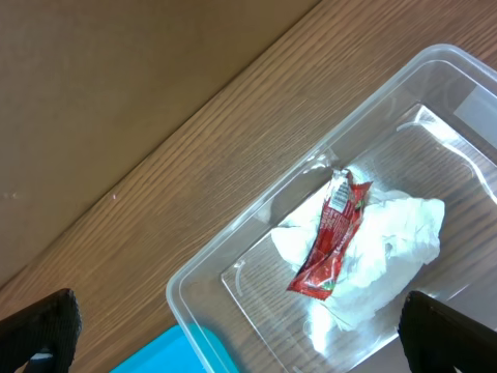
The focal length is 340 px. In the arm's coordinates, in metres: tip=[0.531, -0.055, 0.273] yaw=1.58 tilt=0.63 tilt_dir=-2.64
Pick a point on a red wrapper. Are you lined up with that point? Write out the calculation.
Red wrapper: pixel (330, 238)
Going straight down, the gripper lands at: (322, 249)
Gap right in the picture ≈ 0.008 m
Gap up in the picture ≈ 0.011 m
Picture right, in the arm's axes = (cos(yaw), sin(yaw)) = (cos(1.58), sin(1.58)) = (-0.009, 1.000)
Picture up, in the arm's axes = (-sin(yaw), cos(yaw)) = (-1.000, -0.009)
Move = gap right × picture right + gap up × picture up = 0.008 × (-0.009, 1.000) + 0.011 × (-1.000, -0.009) = (-0.011, 0.008) m
New position = tip + move = (0.531, -0.055) + (-0.011, 0.008) = (0.520, -0.047) m
Distance to move = √((-0.011)² + 0.008²) = 0.014 m
Lined up (within 0.02 m)? 0.014 < 0.02, so yes
